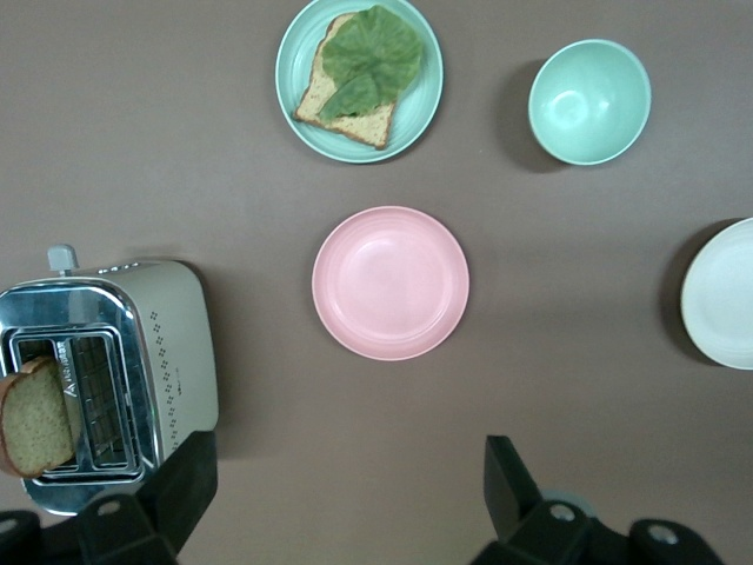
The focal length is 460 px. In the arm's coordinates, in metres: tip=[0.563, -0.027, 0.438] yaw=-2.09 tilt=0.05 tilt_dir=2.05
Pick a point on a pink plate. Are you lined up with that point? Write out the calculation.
Pink plate: at (391, 285)
Where the gripper would land: (382, 290)
Offset right in the picture ≈ 0.012 m
Offset up in the picture ≈ 0.007 m
Picture right, in the arm's axes = (cos(yaw), sin(yaw)) = (cos(-2.09), sin(-2.09)) = (-0.496, -0.868)
Picture up, in the arm's axes = (-sin(yaw), cos(yaw)) = (0.868, -0.496)
Move = offset right × picture right + offset up × picture up = 0.012 × (-0.496, -0.868) + 0.007 × (0.868, -0.496) = (0.000, -0.014) m
New position = tip + move = (0.563, -0.027) + (0.000, -0.014) = (0.563, -0.041) m
Length of the move = √(0.000² + (-0.014)²) = 0.014 m
Lined up (within 0.02 m)? 0.014 < 0.02, so yes
